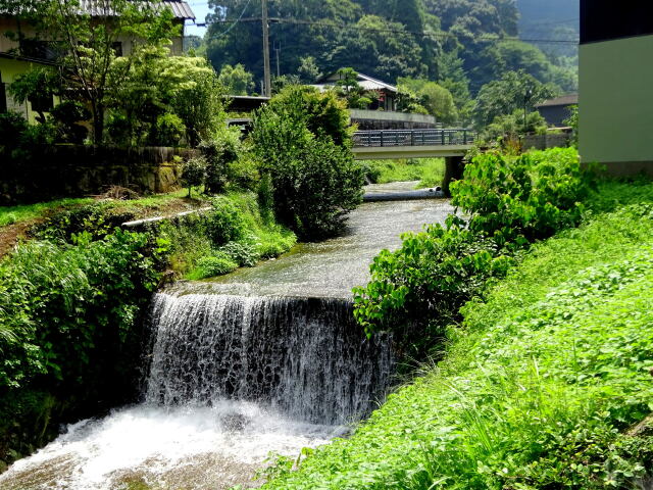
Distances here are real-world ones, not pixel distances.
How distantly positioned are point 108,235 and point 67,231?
1.46 metres

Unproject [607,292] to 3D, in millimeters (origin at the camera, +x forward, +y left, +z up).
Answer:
(7504, -3241, -547)

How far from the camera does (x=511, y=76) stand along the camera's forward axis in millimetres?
71688

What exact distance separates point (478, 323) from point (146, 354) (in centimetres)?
769

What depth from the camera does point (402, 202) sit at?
32.5 meters

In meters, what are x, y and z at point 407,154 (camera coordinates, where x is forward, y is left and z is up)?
(33.28, -4.15, 4.62)

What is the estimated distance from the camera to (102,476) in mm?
10375

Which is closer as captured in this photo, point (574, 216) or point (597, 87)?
point (574, 216)

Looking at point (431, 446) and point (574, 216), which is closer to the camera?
point (431, 446)

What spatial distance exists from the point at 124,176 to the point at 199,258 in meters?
3.54

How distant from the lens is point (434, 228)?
37.5 ft

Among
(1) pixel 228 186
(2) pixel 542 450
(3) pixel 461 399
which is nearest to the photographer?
(2) pixel 542 450

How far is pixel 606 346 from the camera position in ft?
18.1

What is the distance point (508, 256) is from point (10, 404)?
8.85 metres

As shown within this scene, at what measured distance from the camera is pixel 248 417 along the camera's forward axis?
483 inches

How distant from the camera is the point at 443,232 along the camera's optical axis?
11.2 meters

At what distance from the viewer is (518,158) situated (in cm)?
1227

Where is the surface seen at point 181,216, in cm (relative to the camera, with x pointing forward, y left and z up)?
(1689, 377, 73)

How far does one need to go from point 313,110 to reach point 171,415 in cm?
1913

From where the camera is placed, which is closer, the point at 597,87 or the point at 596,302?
the point at 596,302

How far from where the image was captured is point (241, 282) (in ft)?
51.9

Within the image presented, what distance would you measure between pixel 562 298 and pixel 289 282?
8.73 m

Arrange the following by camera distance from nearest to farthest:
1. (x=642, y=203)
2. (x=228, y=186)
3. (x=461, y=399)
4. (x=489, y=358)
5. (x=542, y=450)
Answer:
1. (x=542, y=450)
2. (x=461, y=399)
3. (x=489, y=358)
4. (x=642, y=203)
5. (x=228, y=186)
